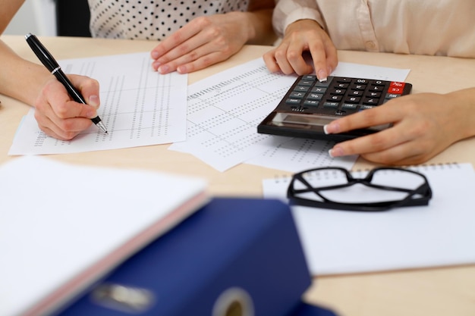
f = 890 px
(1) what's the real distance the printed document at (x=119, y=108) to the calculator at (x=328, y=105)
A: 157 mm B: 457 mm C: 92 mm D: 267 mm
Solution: D
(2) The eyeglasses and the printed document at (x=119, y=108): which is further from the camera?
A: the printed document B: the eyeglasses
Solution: A
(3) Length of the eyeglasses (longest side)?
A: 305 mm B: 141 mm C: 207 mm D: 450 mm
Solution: B
